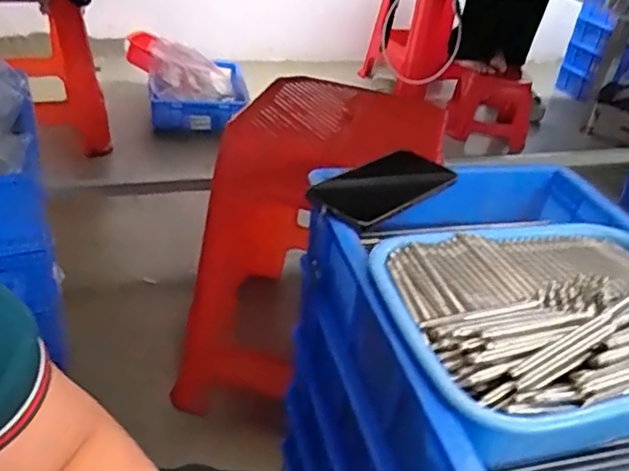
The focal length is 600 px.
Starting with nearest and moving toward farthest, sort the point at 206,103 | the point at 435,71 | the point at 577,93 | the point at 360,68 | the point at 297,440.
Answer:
the point at 297,440
the point at 206,103
the point at 435,71
the point at 360,68
the point at 577,93

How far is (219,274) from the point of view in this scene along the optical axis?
0.85 m

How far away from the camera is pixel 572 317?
0.42 meters

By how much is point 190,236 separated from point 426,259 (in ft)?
3.86

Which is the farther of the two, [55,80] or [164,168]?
[164,168]

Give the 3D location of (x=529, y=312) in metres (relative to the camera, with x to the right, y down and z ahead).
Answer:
(0.154, 0.055, 0.430)

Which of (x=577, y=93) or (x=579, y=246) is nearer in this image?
(x=579, y=246)

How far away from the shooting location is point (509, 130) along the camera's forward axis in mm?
1913

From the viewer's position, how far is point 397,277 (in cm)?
46.3

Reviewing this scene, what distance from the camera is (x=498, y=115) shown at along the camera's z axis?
6.936 feet

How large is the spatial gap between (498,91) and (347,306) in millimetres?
1615

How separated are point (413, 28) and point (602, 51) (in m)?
0.94

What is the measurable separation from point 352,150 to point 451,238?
278mm

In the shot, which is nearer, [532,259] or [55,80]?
[532,259]

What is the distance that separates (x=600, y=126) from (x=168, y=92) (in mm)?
1497

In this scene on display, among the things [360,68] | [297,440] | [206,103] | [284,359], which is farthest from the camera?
[360,68]

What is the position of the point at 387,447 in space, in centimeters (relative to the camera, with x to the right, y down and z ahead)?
(5.5, 16.1, 45.4)

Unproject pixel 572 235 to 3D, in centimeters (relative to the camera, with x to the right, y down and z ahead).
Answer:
(24.5, 0.0, 57.1)

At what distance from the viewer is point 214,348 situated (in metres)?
0.91

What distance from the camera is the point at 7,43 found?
6.379 feet

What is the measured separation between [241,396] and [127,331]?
392 mm

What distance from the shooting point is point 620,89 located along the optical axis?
2035 millimetres

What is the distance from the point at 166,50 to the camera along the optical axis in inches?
68.06
